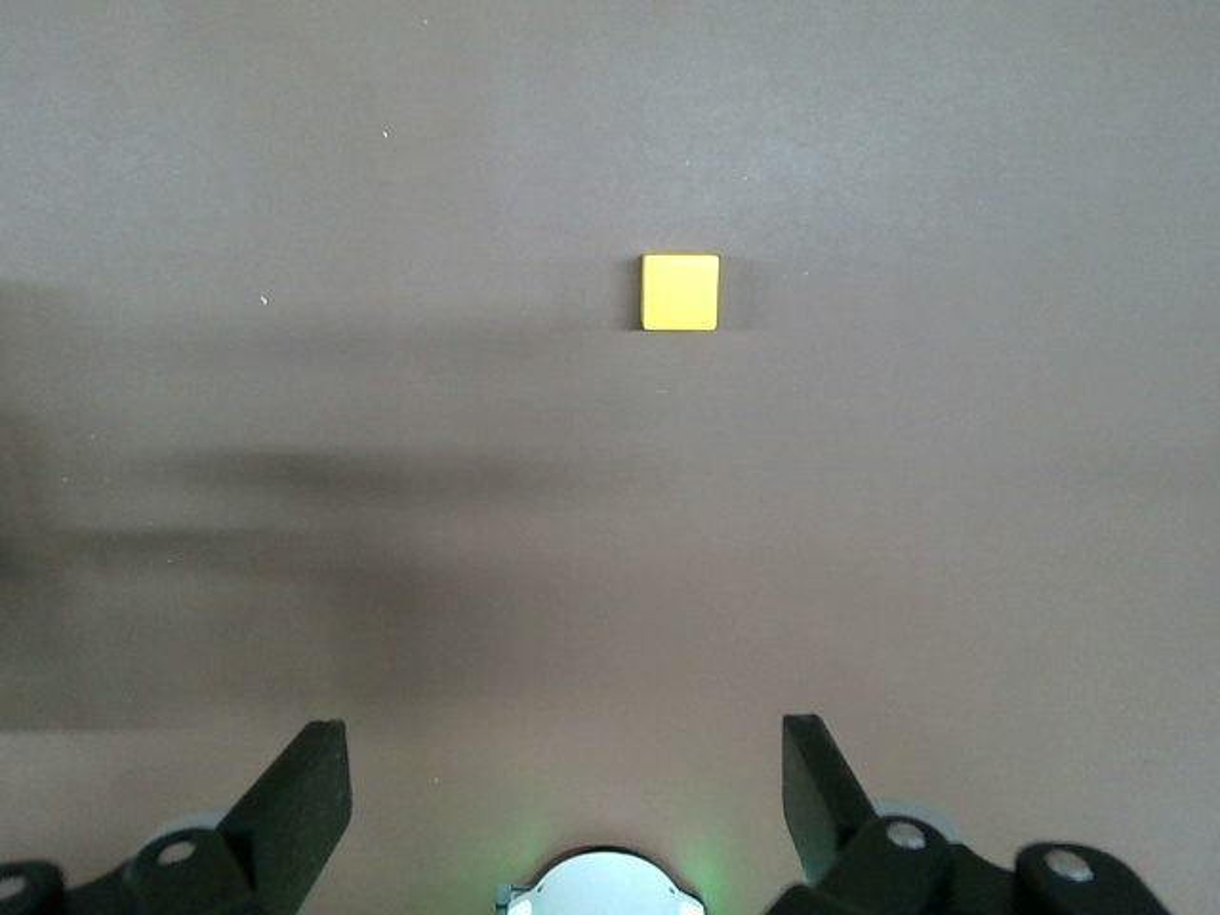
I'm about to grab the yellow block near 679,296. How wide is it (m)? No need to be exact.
About 0.05 m
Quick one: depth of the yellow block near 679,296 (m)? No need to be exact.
About 0.52 m
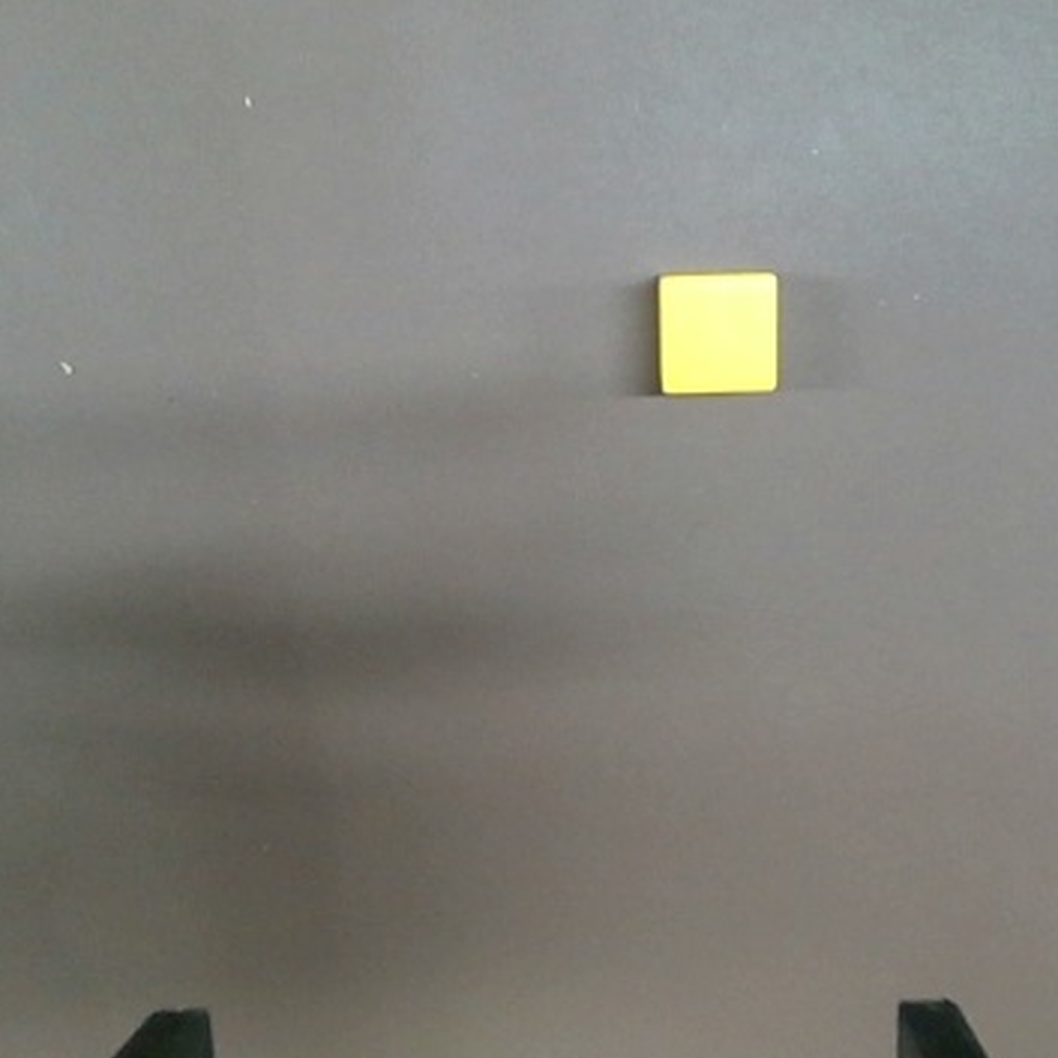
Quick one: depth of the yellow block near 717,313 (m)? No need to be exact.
About 0.51 m
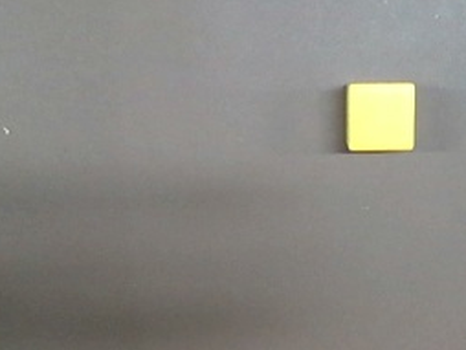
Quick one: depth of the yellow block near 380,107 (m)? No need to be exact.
About 0.55 m
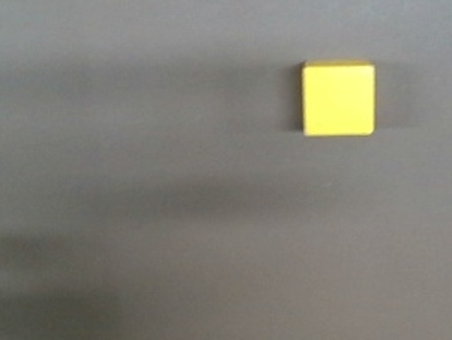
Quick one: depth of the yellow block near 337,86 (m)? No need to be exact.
About 0.43 m
